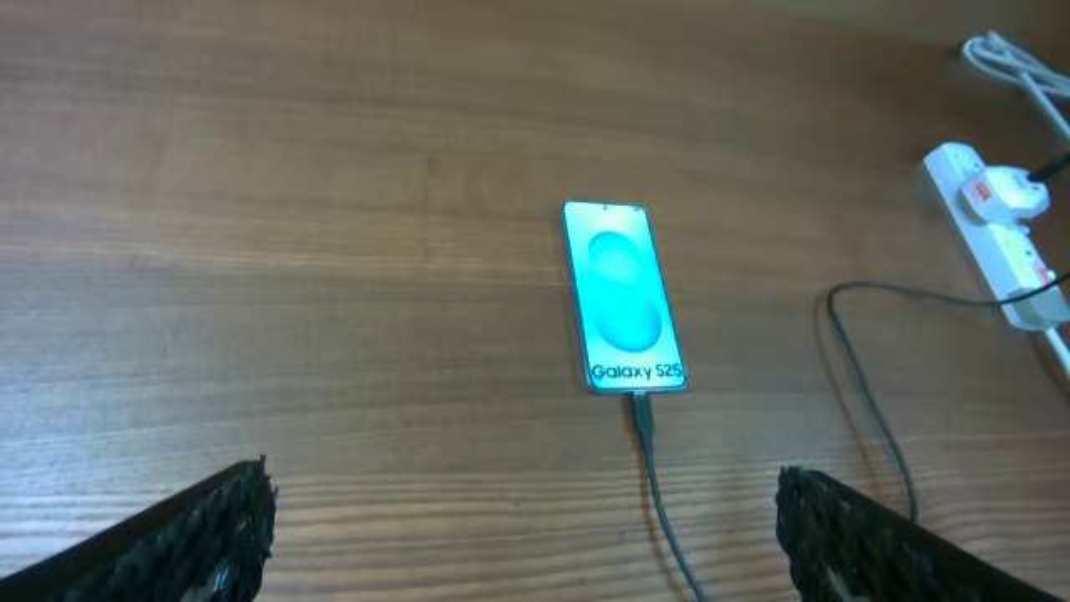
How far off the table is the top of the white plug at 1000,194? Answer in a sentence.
It reaches 5.9 cm.
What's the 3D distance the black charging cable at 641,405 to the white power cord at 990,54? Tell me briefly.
roughly 79.1 cm
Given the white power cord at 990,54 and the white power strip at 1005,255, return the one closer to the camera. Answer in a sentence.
The white power strip is in front.
